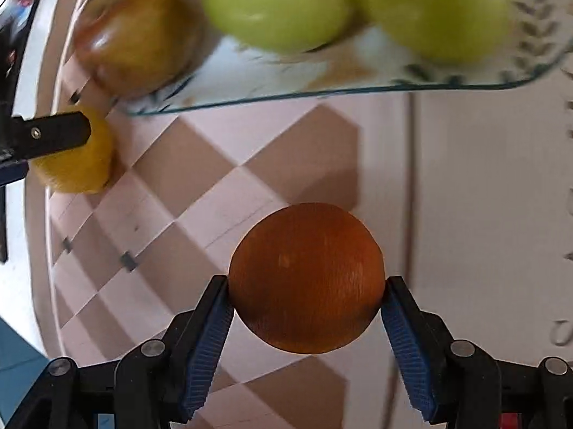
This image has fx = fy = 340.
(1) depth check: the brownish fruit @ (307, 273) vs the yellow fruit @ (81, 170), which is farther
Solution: the yellow fruit
